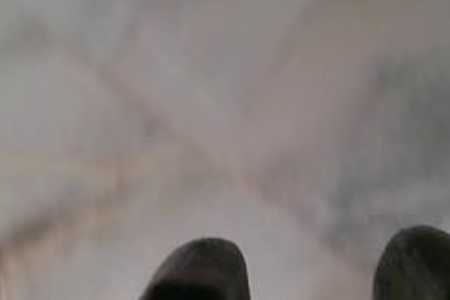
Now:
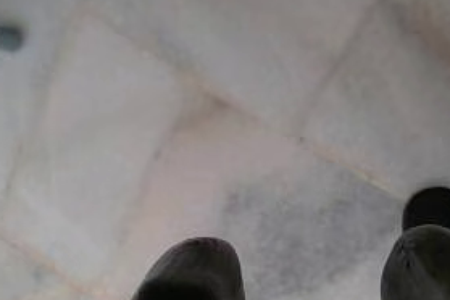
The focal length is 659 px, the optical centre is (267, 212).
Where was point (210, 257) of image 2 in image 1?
on the gripper
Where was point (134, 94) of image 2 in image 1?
out of view
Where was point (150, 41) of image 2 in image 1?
out of view
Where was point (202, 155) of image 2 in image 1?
[355, 24]
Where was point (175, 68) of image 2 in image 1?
out of view
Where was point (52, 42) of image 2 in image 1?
out of view
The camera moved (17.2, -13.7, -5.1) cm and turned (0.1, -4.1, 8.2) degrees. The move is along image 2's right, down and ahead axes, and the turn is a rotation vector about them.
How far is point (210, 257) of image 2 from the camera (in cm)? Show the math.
Match in image 1: it moves with the camera, so can't triangulate
Depth: about 9.1 cm
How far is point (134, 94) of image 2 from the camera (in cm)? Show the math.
Match in image 1: out of view, so can't triangulate
Depth: about 69.7 cm
